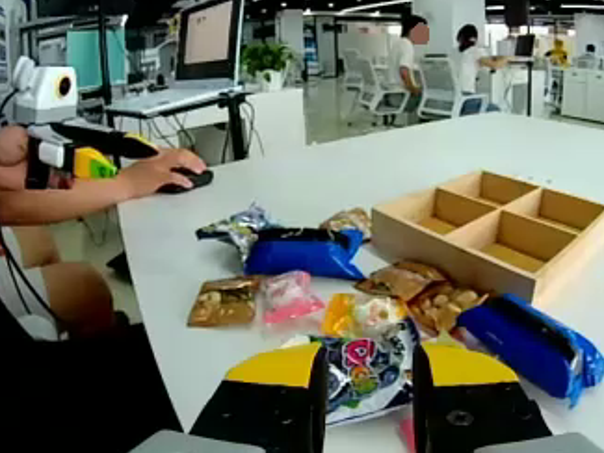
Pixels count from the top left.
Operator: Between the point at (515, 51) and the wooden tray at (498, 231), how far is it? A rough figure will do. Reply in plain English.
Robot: Somewhere around 3434 millimeters.
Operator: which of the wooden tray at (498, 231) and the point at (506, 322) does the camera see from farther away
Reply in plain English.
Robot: The wooden tray at (498, 231) is further.
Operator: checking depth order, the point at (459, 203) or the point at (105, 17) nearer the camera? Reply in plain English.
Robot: The point at (459, 203) is closer.
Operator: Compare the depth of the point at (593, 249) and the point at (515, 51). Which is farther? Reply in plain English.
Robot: the point at (515, 51)
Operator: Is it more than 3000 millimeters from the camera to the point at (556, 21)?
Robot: yes
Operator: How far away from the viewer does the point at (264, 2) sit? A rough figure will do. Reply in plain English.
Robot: 5138 millimeters or so.
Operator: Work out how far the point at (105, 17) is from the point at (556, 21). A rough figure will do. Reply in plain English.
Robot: Best guess: 5968 millimeters.
